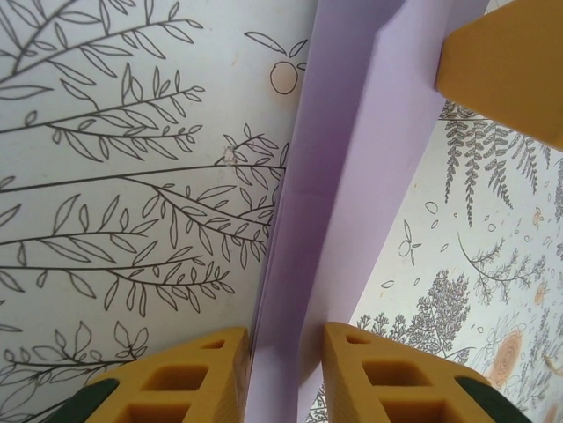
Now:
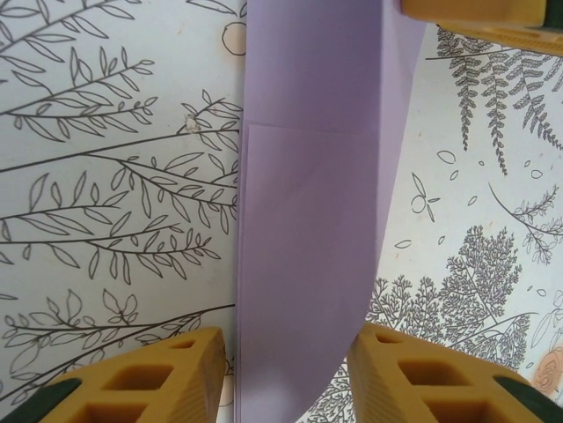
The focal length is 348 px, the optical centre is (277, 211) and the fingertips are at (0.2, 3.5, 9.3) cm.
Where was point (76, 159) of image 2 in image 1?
[111, 181]
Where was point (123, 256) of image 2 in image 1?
[142, 287]
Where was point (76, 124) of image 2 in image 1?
[118, 145]
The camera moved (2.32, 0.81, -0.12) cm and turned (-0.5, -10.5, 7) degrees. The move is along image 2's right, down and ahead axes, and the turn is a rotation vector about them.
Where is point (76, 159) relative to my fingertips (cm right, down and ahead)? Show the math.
In image 1: (111, 181)
Lens distortion: small
With the camera's turn undone = (111, 181) rotated by (0.5, 10.5, -7) degrees = (181, 195)
Disparity in x = 181 − 76 = 105 px
Pixels from centre = 181 − 277 = -96 px
Depth = (focal length × move right − pixels from centre × move ahead) ÷ disparity = (348 × 2.32 − (-96) × (-0.12)) ÷ 105 = (807.36 − 11.52) ÷ 105 = 795.84 ÷ 105 = 7.6 cm
Right of the camera = (x − centre x) × depth ÷ focal length = (76 − 277) × 7.6 ÷ 348 = -4.4 cm
Down from the camera = (y − centre y) × depth ÷ focal length = (159 − 211) × 7.6 ÷ 348 = -1.1 cm
Offset = (right, down, depth) − fingertips = (-4.4, -1.1, 7.6) − (0.2, 3.5, 9.3) = (-4.6, -4.6, -1.7) cm
Between the fingers? no
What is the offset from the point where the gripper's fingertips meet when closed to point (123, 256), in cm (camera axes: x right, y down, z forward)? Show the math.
In image 1: (142, 287)
Lens distortion: small
With the camera's turn undone = (142, 287) rotated by (0.5, 10.5, -7) degrees = (221, 291)
Disparity in x = 221 − 123 = 98 px
Pixels from centre = 221 − 277 = -56 px
Depth = (focal length × move right − pixels from centre × move ahead) ÷ disparity = (348 × 2.32 − (-56) × (-0.12)) ÷ 98 = (807.36 − 6.72) ÷ 98 = 800.64 ÷ 98 = 8.2 cm
Right of the camera = (x − centre x) × depth ÷ focal length = (123 − 277) × 8.2 ÷ 348 = -3.6 cm
Down from the camera = (y − centre y) × depth ÷ focal length = (256 − 211) × 8.2 ÷ 348 = 1.1 cm
Offset = (right, down, depth) − fingertips = (-3.6, 1.1, 8.2) − (0.2, 3.5, 9.3) = (-3.8, -2.4, -1.1) cm
Between the fingers? no
